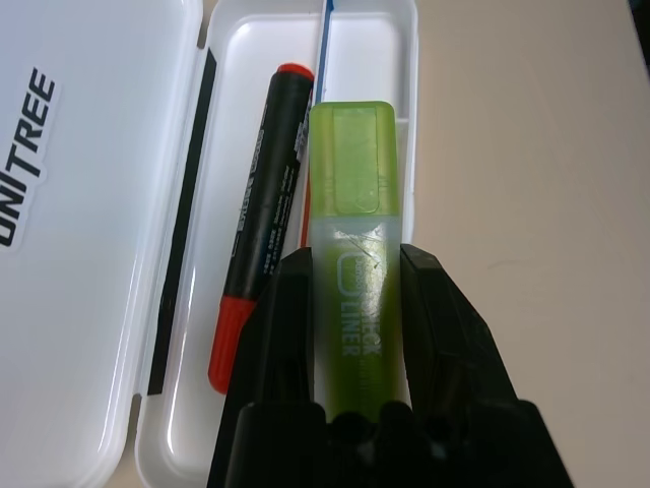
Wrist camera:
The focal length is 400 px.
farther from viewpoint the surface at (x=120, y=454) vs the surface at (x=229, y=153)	the surface at (x=229, y=153)
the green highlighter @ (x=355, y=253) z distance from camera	10.4 cm
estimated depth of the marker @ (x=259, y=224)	14.4 cm
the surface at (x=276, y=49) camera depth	17.4 cm
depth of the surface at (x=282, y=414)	6.2 cm
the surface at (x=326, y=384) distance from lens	10.2 cm
